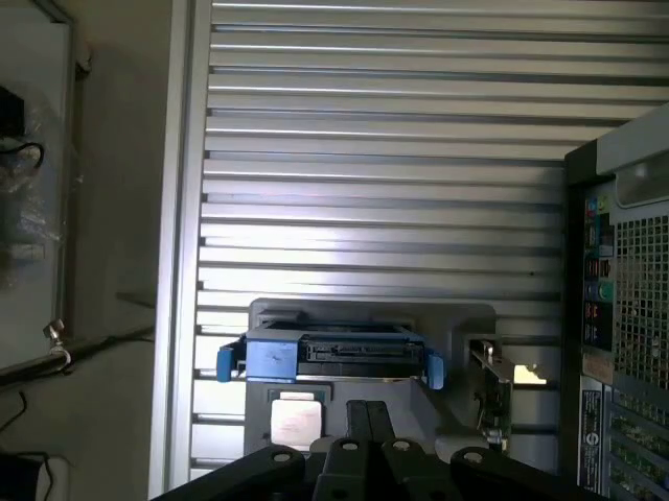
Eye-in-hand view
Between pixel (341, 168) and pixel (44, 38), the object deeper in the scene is pixel (44, 38).
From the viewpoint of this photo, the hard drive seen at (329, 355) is 0.213 m away.
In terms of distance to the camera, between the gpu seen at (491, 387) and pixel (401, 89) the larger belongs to pixel (401, 89).
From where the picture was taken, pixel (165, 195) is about 0.375 m away.
